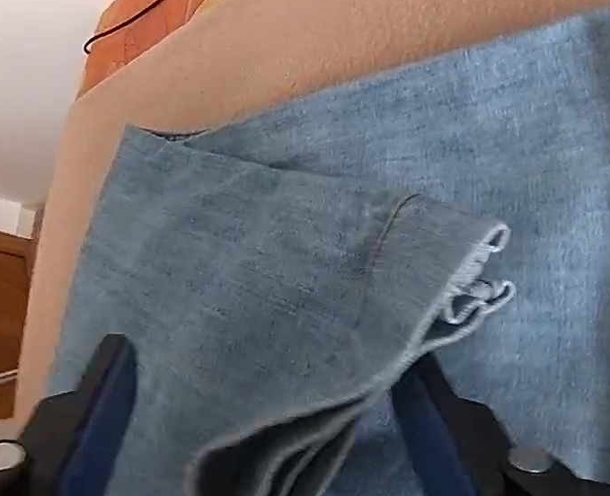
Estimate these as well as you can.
How far is pixel (55, 102) to the loose hem layers at (343, 359)? -> I'd say 74.1 centimetres.
what depth is pixel (400, 363) at -> 11.1 centimetres, roughly.
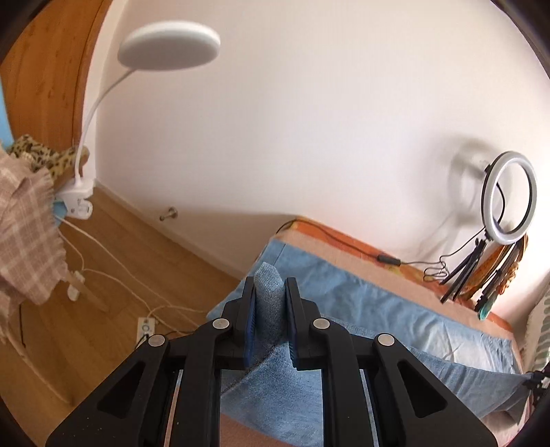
How far is pixel (405, 105) to the pants at (361, 302)? -> I'd say 42.9 centimetres.
what depth is the pants at (361, 302) at -> 32.4 centimetres, roughly.
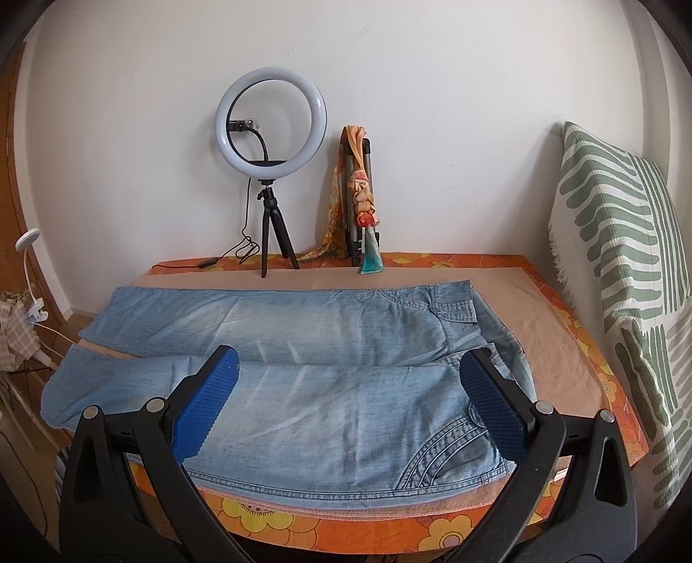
How far is the tripod at (267, 204) to the beige sheet at (554, 342)? -> I'd say 64.9 centimetres.
what depth is pixel (182, 80) at -> 45.5 centimetres, roughly.
